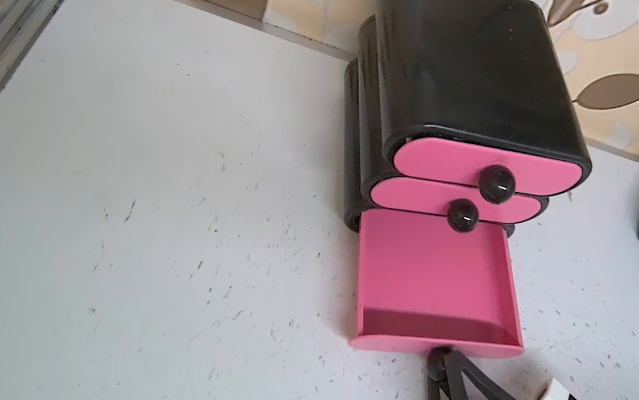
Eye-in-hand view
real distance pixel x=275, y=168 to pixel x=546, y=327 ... 13.9 inches
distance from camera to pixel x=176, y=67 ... 19.8 inches
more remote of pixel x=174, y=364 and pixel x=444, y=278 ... Pixel x=444, y=278
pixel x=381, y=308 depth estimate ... 16.2 inches
